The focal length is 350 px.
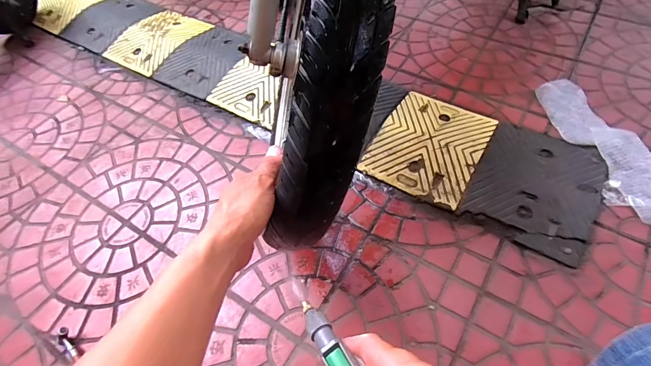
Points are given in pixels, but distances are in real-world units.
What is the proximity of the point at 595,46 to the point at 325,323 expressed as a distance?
3.744ft

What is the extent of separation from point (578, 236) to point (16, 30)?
1838 mm

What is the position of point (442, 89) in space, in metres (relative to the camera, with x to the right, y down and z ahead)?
(0.325, -0.256, 0.943)

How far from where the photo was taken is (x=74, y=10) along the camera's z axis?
1.40 metres

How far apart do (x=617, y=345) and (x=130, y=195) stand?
3.106 ft

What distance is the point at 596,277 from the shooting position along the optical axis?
0.63 meters

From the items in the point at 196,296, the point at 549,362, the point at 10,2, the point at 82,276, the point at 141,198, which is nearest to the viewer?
the point at 196,296

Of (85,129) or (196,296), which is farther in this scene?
(85,129)

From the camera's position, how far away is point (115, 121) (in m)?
1.05

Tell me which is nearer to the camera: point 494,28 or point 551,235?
point 551,235

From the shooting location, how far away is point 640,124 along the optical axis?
31.30 inches

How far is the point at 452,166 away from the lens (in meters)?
0.78

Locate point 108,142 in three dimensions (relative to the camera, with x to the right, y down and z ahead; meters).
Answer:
(-0.577, -0.110, 1.006)

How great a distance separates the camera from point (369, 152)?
84.4 cm

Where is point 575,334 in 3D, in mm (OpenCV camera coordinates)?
(440, 266, 589)

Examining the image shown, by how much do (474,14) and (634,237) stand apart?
0.80 metres

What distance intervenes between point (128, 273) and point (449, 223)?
0.68 m

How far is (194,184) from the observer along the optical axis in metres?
0.89

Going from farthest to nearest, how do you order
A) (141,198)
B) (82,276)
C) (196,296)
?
(141,198)
(82,276)
(196,296)

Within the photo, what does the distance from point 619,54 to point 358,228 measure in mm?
908

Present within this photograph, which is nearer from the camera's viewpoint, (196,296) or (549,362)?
(196,296)

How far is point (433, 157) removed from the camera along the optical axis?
2.624 feet

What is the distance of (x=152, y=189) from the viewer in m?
0.90
